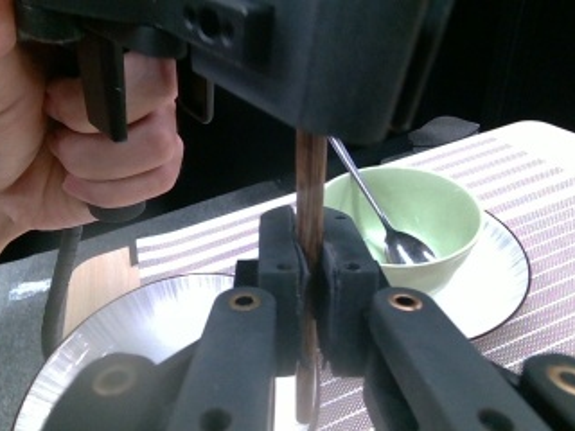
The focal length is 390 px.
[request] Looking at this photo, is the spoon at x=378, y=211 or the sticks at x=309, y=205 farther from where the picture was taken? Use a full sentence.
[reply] Checking the spoon at x=378, y=211 against the sticks at x=309, y=205, the farther from the camera turns out to be the spoon.
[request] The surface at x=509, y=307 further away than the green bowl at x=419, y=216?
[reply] no
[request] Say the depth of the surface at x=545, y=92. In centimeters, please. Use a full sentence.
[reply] The image puts the surface at x=545, y=92 at a depth of 129.3 cm.
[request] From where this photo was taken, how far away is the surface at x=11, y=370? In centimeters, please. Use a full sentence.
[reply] Relative to the camera, the surface at x=11, y=370 sits at a depth of 106.6 cm.
